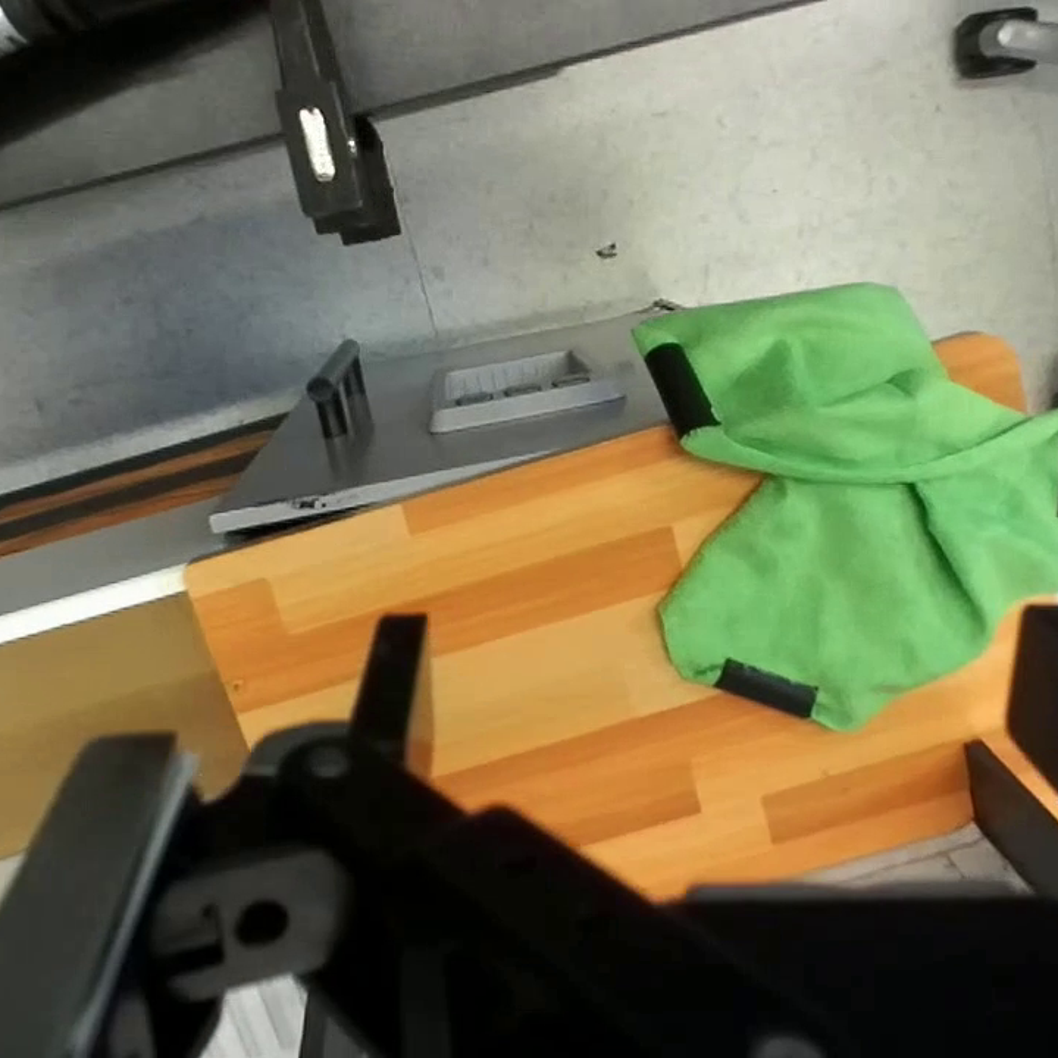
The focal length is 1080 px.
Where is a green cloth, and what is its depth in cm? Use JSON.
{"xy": [870, 513], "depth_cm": 49.8}
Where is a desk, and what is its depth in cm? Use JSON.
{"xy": [560, 691], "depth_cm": 52.7}
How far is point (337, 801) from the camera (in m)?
0.108
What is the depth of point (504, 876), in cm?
8.9
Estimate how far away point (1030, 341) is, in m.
1.130
